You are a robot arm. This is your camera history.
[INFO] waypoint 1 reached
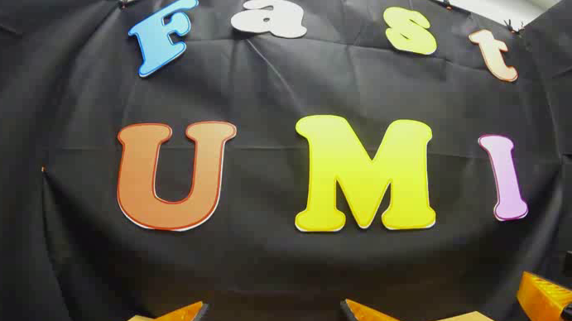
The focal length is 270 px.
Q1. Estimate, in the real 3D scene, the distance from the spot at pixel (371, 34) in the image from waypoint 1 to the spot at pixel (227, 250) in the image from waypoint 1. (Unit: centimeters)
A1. 78.2 cm

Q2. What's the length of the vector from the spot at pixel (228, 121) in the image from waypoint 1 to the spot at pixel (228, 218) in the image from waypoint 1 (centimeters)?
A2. 25.8 cm

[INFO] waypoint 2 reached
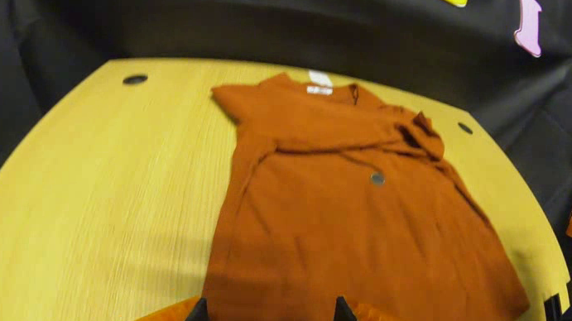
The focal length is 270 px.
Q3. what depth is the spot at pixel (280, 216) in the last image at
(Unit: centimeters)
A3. 24.9 cm

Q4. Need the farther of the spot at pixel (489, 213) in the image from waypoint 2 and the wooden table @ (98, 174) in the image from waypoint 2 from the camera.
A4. The spot at pixel (489, 213) in the image from waypoint 2

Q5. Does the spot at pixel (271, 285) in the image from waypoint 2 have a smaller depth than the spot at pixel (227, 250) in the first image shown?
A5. Yes

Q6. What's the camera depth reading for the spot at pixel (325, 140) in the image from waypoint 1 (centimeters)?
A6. 59.0 cm

